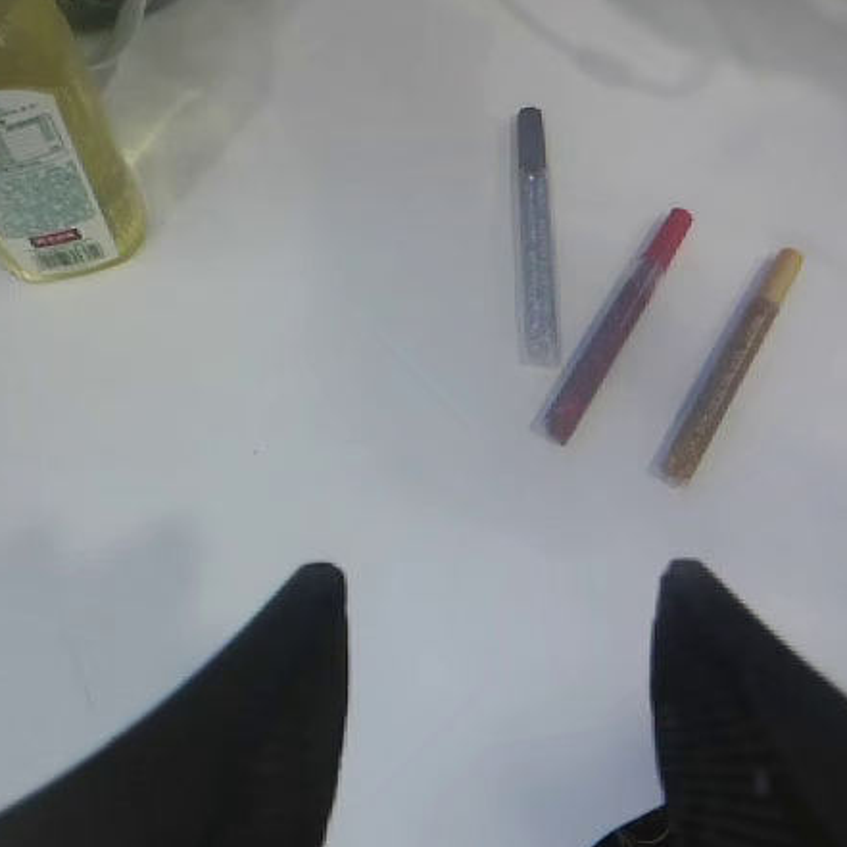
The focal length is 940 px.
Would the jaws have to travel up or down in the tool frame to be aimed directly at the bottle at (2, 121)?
Up.
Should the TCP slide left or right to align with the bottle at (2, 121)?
Left.
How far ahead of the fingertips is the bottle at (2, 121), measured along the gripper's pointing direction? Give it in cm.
21.5 centimetres.
